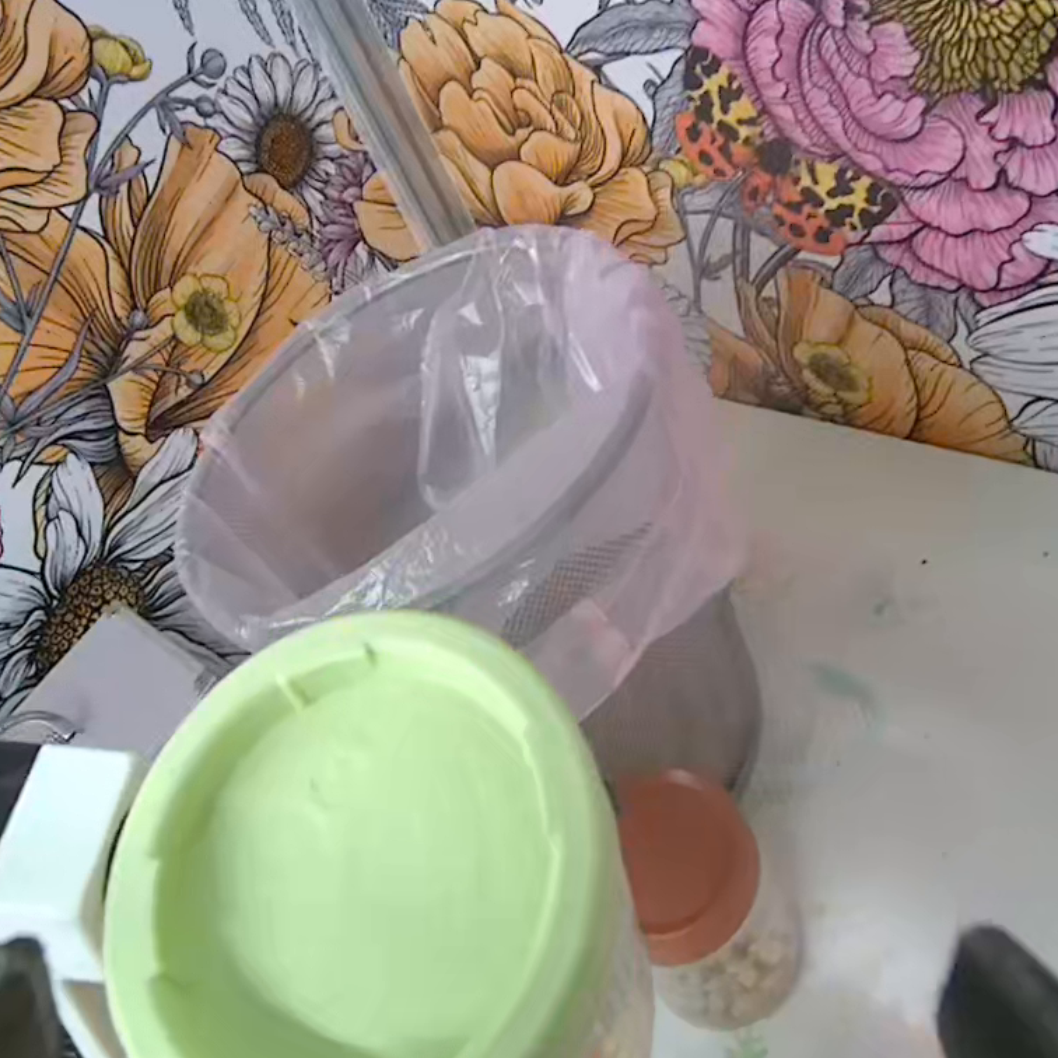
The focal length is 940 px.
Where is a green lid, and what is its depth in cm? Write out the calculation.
Location: (368, 878)
Edge pixels: (121, 838), (606, 975)
Apparent span = sqrt((606 - 121)^2 + (975 - 838)^2) = 504 px
Real span ≈ 8.0 cm
Depth = focal length * real span / apparent span = 940 * 8.0 / 504 = 14.9 cm
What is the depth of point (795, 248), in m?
0.641
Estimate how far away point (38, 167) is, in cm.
64.9
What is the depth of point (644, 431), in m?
0.393
